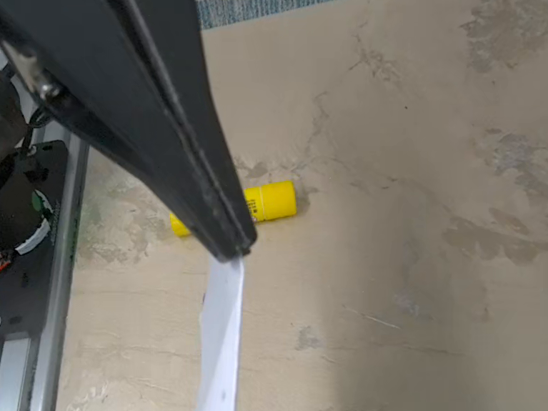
Query: What's the camera depth reading for the surface at (33, 274)?
Result: Estimated at 14.3 inches.
Query: What's the camera depth reading for the surface at (35, 292)?
Result: Estimated at 13.9 inches.
Query: What's the camera depth reading for the surface at (99, 46)?
Result: Estimated at 3.8 inches.
